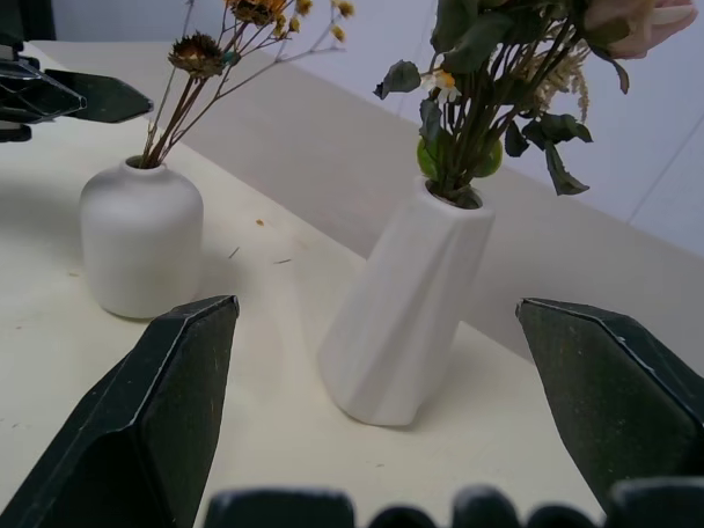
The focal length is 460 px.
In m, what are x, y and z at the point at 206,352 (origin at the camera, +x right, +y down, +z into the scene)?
(-0.026, 0.016, 0.081)

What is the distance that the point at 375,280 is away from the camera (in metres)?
0.248

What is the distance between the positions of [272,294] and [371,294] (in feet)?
0.423

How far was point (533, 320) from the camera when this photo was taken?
0.321ft

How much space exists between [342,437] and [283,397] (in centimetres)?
4.3

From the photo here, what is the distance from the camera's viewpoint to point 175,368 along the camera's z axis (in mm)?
67

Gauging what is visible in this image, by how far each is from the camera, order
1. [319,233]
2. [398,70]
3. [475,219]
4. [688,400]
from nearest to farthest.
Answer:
[688,400] → [398,70] → [475,219] → [319,233]

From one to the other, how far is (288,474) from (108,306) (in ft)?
0.512

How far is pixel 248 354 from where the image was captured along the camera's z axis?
0.301 metres

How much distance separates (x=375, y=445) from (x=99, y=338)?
182 mm

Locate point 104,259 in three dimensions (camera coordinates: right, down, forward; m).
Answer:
(-0.148, -0.002, 0.270)

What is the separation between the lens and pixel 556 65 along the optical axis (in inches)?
8.00

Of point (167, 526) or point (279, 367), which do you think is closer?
point (167, 526)

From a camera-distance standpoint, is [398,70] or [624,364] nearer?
[624,364]

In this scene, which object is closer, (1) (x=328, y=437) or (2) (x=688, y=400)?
(2) (x=688, y=400)

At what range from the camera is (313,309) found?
355 mm

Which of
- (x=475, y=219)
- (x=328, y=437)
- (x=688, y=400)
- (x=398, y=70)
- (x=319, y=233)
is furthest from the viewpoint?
(x=319, y=233)

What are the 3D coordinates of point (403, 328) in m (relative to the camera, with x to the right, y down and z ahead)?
(0.027, 0.034, 0.243)

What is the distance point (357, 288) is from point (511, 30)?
147mm

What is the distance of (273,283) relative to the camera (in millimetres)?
368

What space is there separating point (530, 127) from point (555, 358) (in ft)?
0.575

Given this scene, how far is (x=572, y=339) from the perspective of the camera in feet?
0.274

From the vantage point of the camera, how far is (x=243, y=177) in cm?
49.4
